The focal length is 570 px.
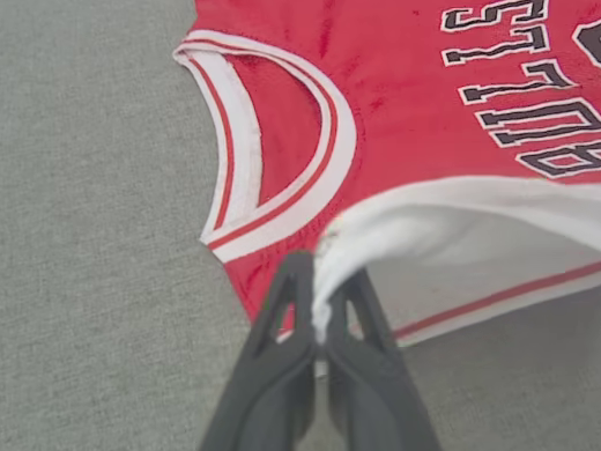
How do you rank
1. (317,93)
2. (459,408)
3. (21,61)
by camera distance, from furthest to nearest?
(21,61)
(317,93)
(459,408)

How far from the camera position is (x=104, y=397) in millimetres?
237

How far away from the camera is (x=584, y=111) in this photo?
0.940 ft

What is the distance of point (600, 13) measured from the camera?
32.9 cm

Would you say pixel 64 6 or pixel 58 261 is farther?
pixel 64 6

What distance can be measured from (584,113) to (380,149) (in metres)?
0.109

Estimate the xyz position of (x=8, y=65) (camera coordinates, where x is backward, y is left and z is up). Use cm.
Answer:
(-36.9, 18.5, 10.2)

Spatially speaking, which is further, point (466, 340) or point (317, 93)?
point (317, 93)

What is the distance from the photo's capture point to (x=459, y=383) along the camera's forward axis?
22.9 cm

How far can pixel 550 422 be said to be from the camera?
0.219m

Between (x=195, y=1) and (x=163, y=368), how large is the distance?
25.3 centimetres

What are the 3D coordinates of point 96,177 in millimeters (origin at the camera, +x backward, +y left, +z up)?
(-301, 105, 25)

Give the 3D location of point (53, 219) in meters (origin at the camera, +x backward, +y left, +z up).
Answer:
(-0.289, 0.122, 0.003)

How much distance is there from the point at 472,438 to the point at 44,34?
362mm

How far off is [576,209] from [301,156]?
0.179 m

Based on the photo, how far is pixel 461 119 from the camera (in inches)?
11.47

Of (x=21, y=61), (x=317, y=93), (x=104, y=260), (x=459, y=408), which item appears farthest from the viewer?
(x=21, y=61)

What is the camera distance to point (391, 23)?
1.132 ft

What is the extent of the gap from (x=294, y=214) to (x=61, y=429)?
132mm

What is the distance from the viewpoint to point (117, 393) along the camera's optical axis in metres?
0.238

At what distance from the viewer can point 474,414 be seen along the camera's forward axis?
22.2cm

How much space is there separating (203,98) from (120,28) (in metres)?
0.101

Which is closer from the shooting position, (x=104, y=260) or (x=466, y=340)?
(x=466, y=340)
